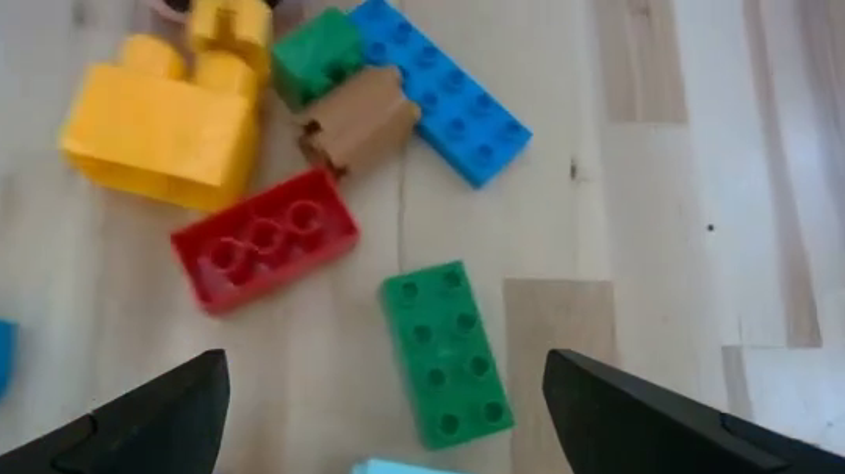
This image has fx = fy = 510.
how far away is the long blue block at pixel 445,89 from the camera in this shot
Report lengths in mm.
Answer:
Roughly 216 mm from the viewpoint.
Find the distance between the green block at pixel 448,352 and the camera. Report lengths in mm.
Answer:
The depth is 182 mm.
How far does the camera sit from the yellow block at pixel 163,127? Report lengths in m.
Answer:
The camera is 0.185 m from the yellow block at pixel 163,127.
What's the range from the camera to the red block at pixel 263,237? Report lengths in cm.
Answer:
Estimated at 19.2 cm.
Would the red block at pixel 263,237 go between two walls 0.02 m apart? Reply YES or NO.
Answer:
NO
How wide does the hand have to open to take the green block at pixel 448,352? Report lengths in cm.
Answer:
Approximately 3.2 cm.
